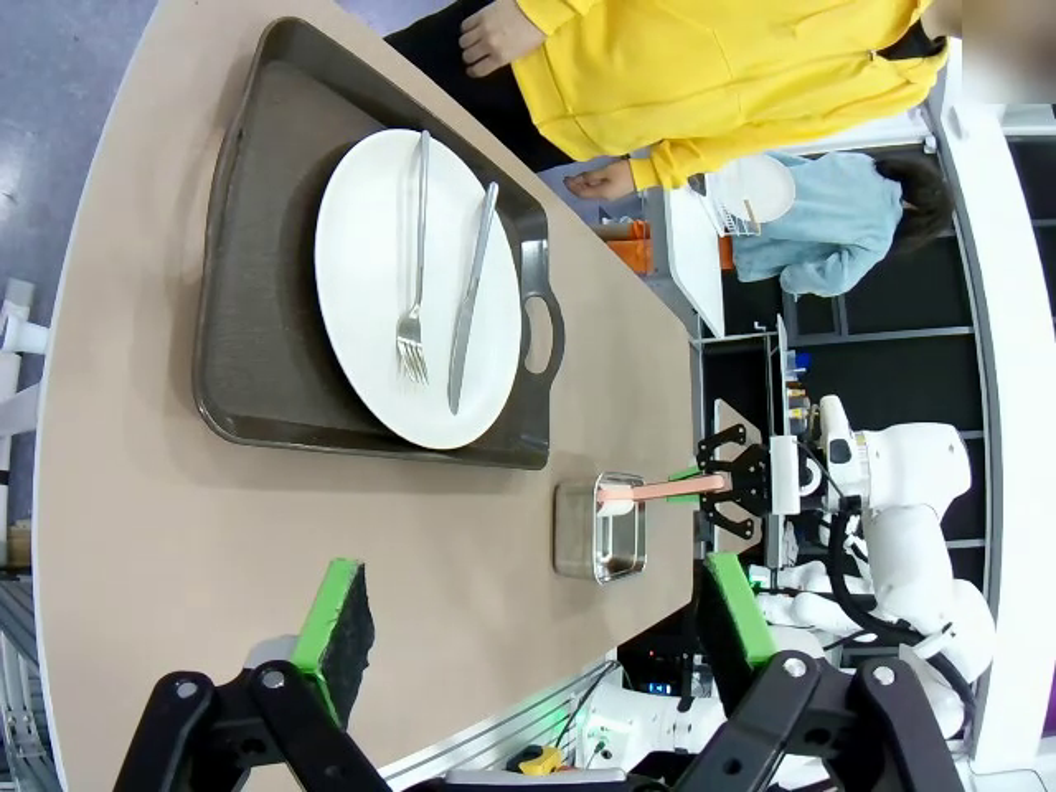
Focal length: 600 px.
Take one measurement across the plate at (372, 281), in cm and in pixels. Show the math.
Physical size: about 25.2 cm
Edge pixels: (383, 130), (452, 448)
Size in the image = sqrt((452 - 383)^2 + (448 - 130)^2) = 325 px
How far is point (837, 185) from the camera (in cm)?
174.6
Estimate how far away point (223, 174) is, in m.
0.296
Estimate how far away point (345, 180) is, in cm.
38.0
